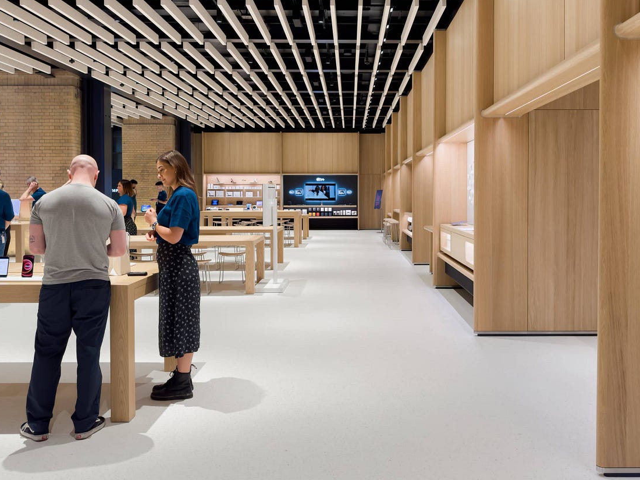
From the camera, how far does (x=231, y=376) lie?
477cm

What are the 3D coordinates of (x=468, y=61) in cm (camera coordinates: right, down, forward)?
(186, -222, 743)

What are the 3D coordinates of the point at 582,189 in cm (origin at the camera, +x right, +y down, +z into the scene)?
(255, -49, 575)

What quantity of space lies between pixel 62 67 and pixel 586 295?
37.3 ft

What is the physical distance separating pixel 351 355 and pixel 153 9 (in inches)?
253

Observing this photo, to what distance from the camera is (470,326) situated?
21.3ft

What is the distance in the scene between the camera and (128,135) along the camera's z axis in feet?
65.5

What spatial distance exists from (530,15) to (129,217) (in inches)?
275

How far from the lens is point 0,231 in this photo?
7544 mm

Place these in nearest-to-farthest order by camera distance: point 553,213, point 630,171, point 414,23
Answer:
point 630,171
point 553,213
point 414,23

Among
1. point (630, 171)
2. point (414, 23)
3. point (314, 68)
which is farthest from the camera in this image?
point (314, 68)

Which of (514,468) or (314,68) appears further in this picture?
(314,68)

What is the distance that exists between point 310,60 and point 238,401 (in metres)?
10.3

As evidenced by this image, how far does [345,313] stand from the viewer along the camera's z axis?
7254 mm

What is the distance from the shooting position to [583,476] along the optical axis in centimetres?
298

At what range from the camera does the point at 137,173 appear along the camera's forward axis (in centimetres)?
1965

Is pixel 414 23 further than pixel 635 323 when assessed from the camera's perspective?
Yes

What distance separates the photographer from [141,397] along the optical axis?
4.28 metres

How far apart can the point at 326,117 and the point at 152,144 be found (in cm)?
589

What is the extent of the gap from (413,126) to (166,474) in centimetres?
1016

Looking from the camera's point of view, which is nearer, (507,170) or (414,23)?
(507,170)

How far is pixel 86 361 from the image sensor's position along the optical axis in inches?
140

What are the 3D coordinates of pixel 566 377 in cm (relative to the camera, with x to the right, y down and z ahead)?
(189, 106, 460)
